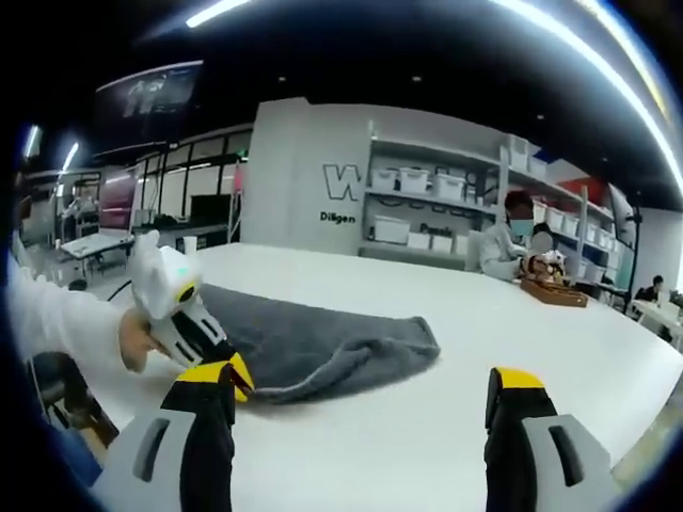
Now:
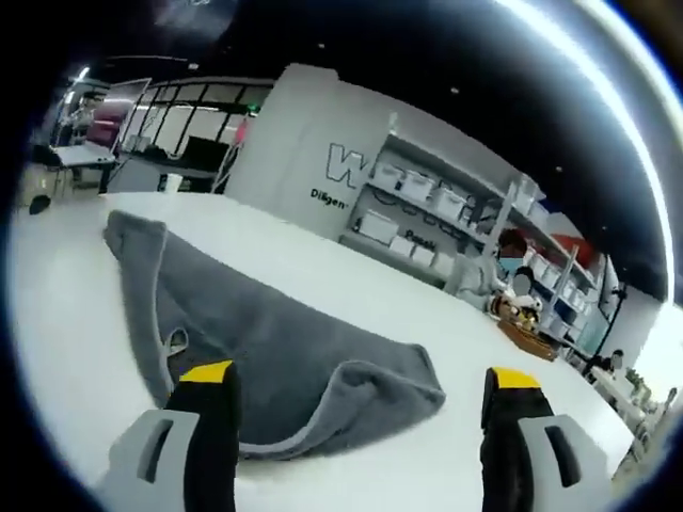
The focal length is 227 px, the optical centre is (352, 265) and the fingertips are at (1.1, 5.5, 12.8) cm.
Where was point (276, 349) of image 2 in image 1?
[290, 339]
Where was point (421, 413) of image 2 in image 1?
[413, 365]
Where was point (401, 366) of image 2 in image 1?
[399, 335]
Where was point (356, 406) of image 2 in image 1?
[352, 365]
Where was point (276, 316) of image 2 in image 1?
[290, 319]
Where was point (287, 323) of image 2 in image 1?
[298, 322]
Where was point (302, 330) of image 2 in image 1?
[310, 324]
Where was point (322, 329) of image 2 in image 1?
[327, 321]
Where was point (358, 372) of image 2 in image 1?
[355, 342]
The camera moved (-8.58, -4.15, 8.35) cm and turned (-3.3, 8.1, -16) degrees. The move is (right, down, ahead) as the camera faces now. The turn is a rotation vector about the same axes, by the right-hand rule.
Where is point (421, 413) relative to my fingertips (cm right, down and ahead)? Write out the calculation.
Match in image 1: (413, 365)
Lens distortion: too large to triangulate
Depth ≈ 24.0 cm
Right of the camera ≈ 8.9 cm
Down from the camera ≈ 19.2 cm
From the fingertips = (right, down, depth) − fingertips = (8.9, 19.2, 24.0) − (1.1, 5.5, 12.8) = (7.8, 13.7, 11.2) cm
Between the fingers? no
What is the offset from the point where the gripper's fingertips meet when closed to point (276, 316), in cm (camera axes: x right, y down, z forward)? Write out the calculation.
Match in image 1: (290, 319)
Lens distortion: small
Without the rotation = (290, 319) rotated by (3.3, -8.1, 16) degrees = (244, 284)
Disparity in x = 244 − 276 = -32 px
Pixels from centre = 244 − 352 = -108 px
Depth = (focal length × move right − pixels from centre × move ahead) / disparity = (227 × (-8.58) − (-108) × 8.35) / (-32) = (-1947.66 − (-901.8)) / (-32) = -1045.86 / (-32) = 32.7 cm
Right of the camera ≈ -11.7 cm
Down from the camera ≈ 7.7 cm
From the fingertips = (right, down, depth) − fingertips = (-11.7, 7.7, 32.7) − (1.1, 5.5, 12.8) = (-12.8, 2.2, 19.9) cm
Between the fingers? no
